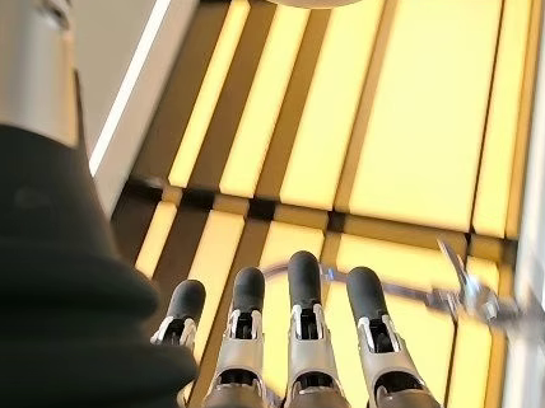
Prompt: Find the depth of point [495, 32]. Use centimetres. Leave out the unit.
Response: 76.7

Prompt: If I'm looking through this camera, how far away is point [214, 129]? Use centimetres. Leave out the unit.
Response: 92.6

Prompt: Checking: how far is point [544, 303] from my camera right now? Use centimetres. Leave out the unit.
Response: 44.2

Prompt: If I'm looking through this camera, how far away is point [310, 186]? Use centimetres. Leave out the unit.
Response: 75.7

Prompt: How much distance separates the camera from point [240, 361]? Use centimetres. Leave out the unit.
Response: 10.8

